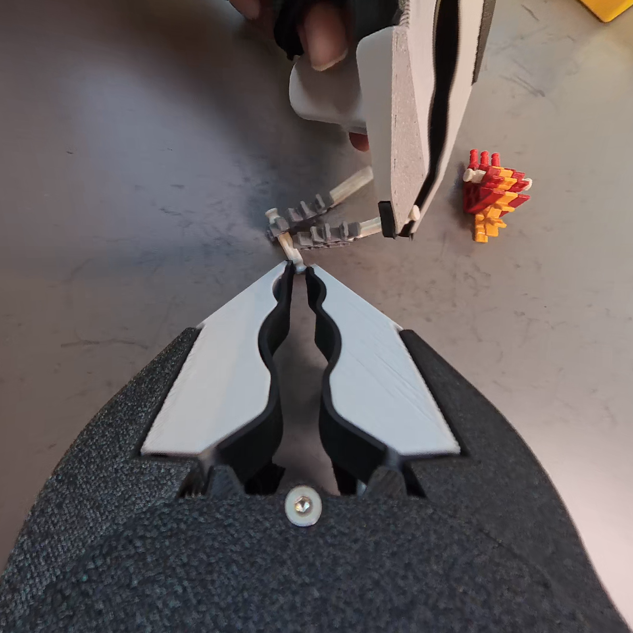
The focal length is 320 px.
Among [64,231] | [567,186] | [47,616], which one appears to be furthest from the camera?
[567,186]

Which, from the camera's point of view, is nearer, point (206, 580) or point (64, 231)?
point (206, 580)

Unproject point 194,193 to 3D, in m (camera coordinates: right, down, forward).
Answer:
(-0.061, -0.062, 0.154)

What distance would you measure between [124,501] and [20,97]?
0.204 meters

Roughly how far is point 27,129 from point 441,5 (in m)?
0.191

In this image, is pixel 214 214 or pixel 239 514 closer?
pixel 239 514

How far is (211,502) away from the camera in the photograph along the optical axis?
0.053m

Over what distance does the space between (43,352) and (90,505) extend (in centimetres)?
11.1

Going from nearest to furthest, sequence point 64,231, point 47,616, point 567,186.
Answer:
point 47,616
point 64,231
point 567,186

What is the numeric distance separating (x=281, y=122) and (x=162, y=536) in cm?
18.1

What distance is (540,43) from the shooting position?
201 millimetres

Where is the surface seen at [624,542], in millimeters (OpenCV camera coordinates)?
(138, 101, 156)

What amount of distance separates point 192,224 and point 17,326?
0.087 m

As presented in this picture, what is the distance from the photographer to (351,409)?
0.074 m

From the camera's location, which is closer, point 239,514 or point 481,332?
point 239,514

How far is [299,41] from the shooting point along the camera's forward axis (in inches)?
4.40

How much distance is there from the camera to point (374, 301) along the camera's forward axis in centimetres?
15.8

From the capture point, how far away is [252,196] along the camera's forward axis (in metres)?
0.158

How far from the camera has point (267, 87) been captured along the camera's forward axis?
0.554 ft

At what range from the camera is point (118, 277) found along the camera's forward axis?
142 mm

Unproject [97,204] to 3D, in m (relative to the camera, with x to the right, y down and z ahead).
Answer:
(-0.106, -0.054, 0.146)

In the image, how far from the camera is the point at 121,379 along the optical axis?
13.6 centimetres

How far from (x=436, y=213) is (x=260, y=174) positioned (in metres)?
0.095
